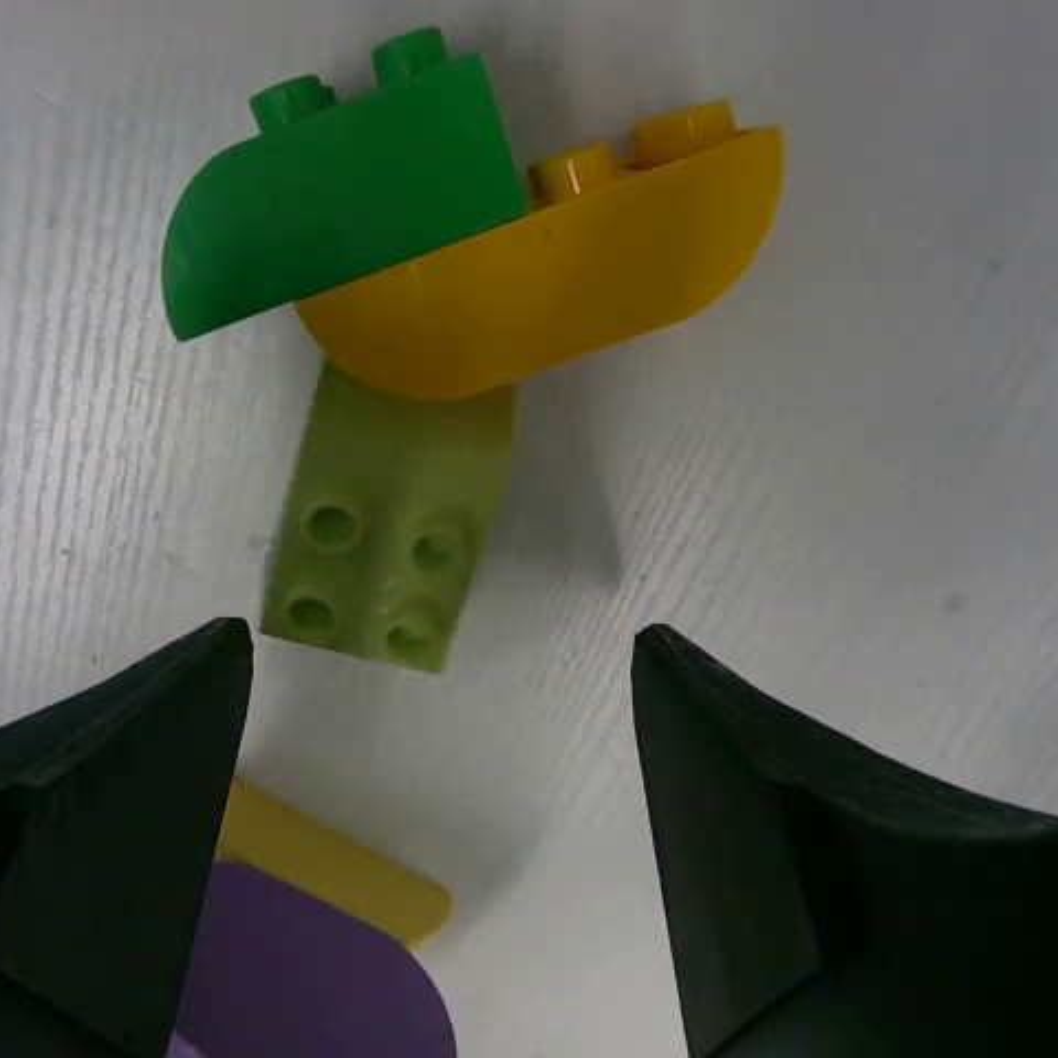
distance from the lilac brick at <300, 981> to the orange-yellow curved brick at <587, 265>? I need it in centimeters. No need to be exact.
Straight line: 13 cm.

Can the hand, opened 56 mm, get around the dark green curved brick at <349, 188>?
yep

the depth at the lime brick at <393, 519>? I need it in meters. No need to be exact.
It's 0.13 m away.

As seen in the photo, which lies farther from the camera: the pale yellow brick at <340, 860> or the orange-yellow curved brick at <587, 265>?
My answer is the pale yellow brick.

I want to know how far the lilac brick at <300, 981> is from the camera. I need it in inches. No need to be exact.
Approximately 6 in.

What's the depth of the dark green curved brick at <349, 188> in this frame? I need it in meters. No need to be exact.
About 0.10 m.

